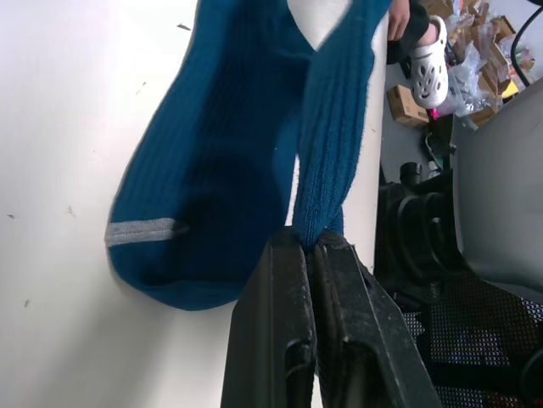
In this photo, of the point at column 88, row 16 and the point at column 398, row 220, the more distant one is the point at column 398, row 220.
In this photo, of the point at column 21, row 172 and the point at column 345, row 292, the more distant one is the point at column 21, row 172.
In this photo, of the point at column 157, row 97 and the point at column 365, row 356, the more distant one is the point at column 157, row 97.
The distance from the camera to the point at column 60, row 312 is 11 cm.
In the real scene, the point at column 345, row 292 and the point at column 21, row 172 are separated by 12 cm, point to point.
